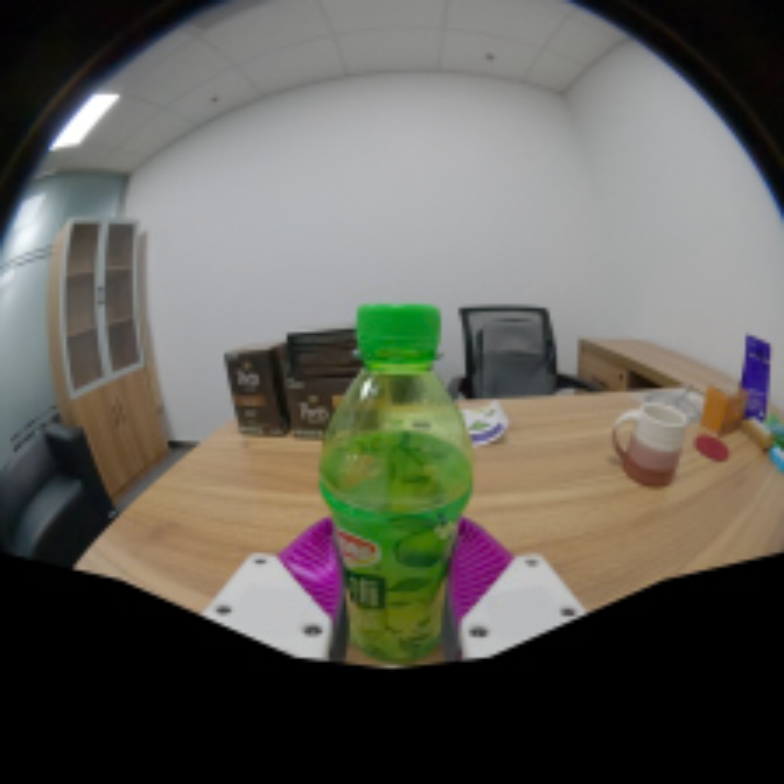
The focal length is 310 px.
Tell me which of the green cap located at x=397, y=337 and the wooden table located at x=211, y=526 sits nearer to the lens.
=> The green cap
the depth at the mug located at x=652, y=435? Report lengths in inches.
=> About 9.5 inches
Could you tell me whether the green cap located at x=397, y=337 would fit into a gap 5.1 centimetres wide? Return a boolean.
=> True
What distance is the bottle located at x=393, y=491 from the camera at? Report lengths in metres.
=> About 0.082 metres
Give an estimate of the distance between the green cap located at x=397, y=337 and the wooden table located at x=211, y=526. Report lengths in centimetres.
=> About 31.0 centimetres
